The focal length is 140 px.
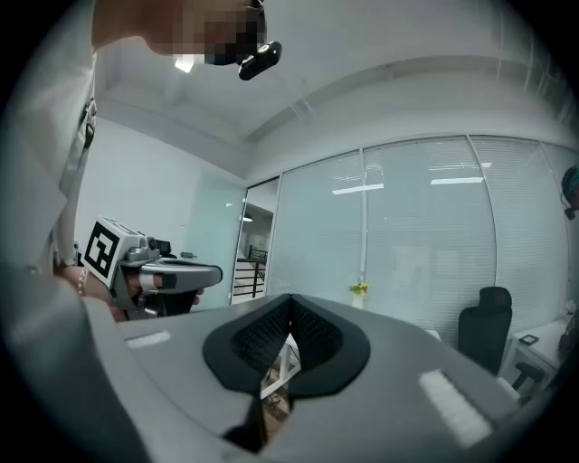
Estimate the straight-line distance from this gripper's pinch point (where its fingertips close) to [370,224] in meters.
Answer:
1.183

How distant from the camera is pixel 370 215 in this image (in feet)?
3.544

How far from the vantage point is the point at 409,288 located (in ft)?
2.517

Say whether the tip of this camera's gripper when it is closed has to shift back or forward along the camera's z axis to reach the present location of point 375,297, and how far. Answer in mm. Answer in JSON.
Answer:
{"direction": "forward", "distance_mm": 800}

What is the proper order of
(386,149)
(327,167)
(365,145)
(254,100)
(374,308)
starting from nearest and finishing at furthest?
(374,308) → (386,149) → (365,145) → (327,167) → (254,100)

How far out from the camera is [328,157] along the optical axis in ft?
4.845

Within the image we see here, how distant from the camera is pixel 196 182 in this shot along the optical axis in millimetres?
1877

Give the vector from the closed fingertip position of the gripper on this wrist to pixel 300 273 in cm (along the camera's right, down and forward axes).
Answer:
(11.8, 44.7, 129.3)

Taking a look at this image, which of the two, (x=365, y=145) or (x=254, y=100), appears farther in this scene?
(x=254, y=100)

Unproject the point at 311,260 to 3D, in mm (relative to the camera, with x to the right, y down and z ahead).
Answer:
(217, 351, 1356)

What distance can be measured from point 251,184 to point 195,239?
53.67 inches

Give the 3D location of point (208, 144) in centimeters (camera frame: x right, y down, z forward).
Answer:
(-145.8, -146.7, 200.9)

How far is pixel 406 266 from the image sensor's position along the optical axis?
0.819 meters

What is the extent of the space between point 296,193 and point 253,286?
7.639ft

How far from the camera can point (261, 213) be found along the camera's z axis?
278.4 cm

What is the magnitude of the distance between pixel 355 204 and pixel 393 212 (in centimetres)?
34.0

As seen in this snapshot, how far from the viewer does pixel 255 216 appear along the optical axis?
2894mm

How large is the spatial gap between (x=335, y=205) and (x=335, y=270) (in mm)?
631

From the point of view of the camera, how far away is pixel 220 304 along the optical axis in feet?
6.722

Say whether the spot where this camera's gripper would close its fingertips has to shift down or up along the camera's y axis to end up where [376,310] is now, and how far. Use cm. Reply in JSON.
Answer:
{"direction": "down", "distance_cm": 61.3}

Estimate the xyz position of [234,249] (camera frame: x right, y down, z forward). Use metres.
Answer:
(-1.016, 0.416, 2.379)

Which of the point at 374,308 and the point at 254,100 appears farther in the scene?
the point at 254,100

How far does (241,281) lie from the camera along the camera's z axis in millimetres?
2724

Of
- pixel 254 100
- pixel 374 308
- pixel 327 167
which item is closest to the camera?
pixel 374 308

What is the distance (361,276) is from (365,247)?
242mm

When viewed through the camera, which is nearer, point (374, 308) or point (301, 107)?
point (374, 308)

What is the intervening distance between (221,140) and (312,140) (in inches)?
69.02
